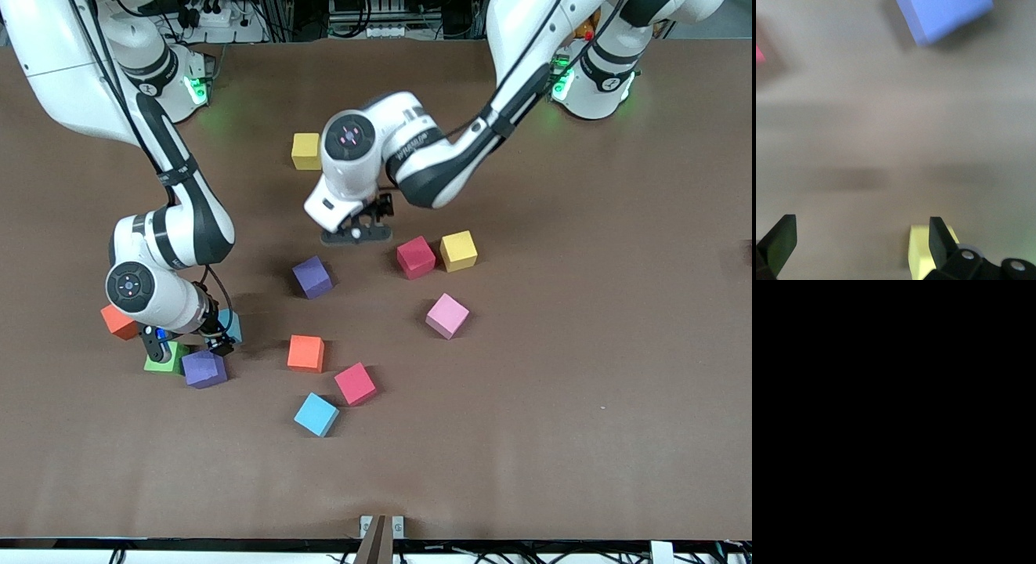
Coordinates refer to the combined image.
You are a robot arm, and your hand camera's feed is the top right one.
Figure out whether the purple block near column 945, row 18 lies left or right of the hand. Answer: right
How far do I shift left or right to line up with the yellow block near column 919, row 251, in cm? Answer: right 6.3 cm
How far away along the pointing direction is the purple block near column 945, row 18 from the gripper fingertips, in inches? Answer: about 1.4 in
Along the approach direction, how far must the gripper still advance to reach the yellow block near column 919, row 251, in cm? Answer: about 11.2 cm
